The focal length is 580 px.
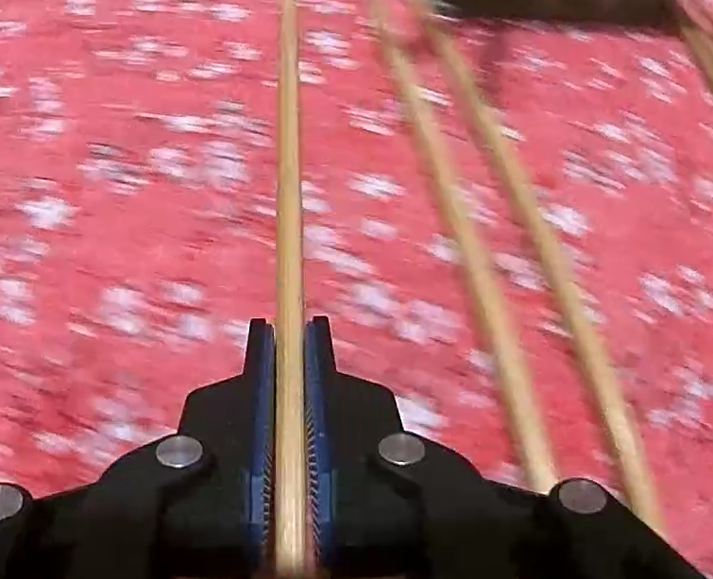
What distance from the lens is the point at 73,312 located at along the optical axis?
129mm

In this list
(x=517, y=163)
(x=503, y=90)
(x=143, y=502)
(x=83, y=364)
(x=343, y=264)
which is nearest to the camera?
(x=143, y=502)

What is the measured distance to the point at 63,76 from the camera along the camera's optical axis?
16.8cm

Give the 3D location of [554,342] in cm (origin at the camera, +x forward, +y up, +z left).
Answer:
(14.4, -1.5, -5.1)

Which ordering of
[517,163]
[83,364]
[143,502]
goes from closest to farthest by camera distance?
[143,502], [83,364], [517,163]

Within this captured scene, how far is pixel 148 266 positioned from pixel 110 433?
44mm

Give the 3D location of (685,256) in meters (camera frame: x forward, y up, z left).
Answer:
(0.164, 0.006, -0.104)

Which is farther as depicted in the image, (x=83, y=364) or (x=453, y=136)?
(x=453, y=136)

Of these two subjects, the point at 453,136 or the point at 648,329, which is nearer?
the point at 648,329

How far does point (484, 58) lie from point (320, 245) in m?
0.105

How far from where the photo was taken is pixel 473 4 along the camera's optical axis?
0.212 m

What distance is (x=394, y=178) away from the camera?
164 millimetres

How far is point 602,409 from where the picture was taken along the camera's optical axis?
0.133 metres

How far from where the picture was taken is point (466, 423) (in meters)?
0.131

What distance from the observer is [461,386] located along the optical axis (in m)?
0.135

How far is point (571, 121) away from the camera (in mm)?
188

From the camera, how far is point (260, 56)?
0.184 m

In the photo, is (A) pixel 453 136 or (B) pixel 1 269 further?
(A) pixel 453 136

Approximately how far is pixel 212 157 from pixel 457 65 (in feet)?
0.301

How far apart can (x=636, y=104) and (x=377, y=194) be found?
0.118 m

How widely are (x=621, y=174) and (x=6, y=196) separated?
19.1 cm

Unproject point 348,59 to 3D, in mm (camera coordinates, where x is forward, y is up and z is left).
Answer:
(188, 78, 2)

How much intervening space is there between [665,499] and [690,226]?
0.091 m
